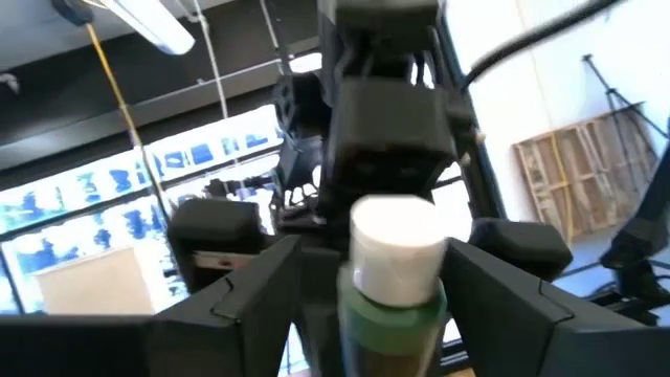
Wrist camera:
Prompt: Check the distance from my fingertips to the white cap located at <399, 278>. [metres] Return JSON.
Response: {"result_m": 0.021}

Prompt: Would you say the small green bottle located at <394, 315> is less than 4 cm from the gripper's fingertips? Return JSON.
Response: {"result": true}

